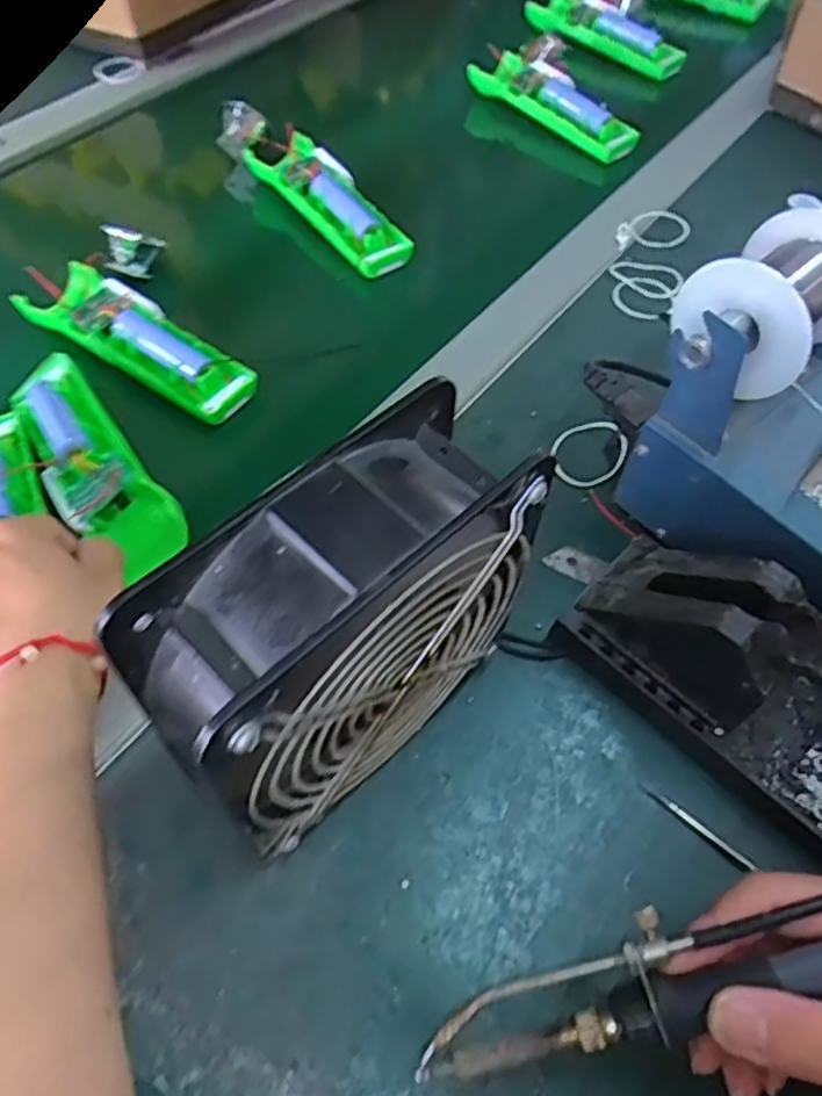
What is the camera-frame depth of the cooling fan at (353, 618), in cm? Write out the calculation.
Edge pixels: (192, 782), (547, 454)
Real span parallel to the image plane: about 18.6 cm
Span in pixels = sqrt((547 - 192)^2 + (782 - 454)^2) = 483 px
Focal length: about 750 px
Depth = focal length * real span / span in pixels = 750 * 18.6 / 483 = 28.9 cm
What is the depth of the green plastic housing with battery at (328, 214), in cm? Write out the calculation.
Edge pixels: (253, 144), (391, 272)
Real span parallel to the image plane: about 14.4 cm
Span in pixels = sqrt((391 - 253)^2 + (272 - 144)^2) = 188 px
Depth = focal length * real span / span in pixels = 750 * 14.4 / 188 = 57.4 cm
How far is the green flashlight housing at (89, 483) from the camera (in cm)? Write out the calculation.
Edge pixels: (25, 380), (161, 565)
Real span parallel to the image plane: about 12.3 cm
Span in pixels = sqrt((161 - 25)^2 + (565 - 380)^2) = 230 px
Depth = focal length * real span / span in pixels = 750 * 12.3 / 230 = 40.1 cm
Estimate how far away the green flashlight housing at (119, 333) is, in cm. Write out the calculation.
Edge pixels: (12, 295), (228, 420)
Real span parallel to the image plane: about 15.7 cm
Span in pixels = sqrt((228 - 12)^2 + (420 - 295)^2) = 250 px
Depth = focal length * real span / span in pixels = 750 * 15.7 / 250 = 47.1 cm
